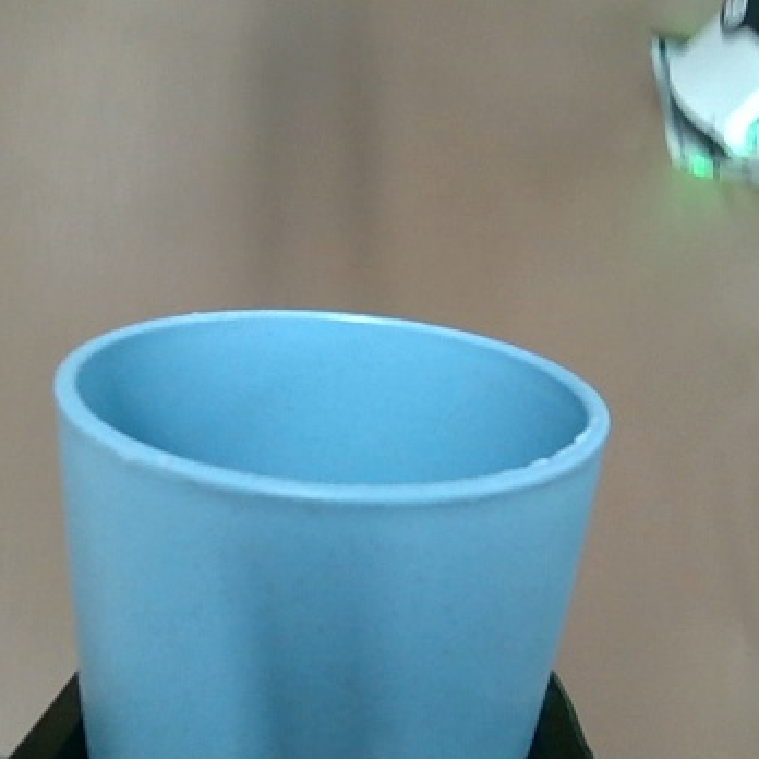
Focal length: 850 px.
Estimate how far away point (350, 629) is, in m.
0.093
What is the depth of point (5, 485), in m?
0.574
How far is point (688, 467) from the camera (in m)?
0.717
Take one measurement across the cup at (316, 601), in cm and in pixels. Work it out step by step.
Actual span ≈ 6.4 cm
Opposite edges: (75, 601), (568, 601)
Apparent span = 568 − 75 = 493 px
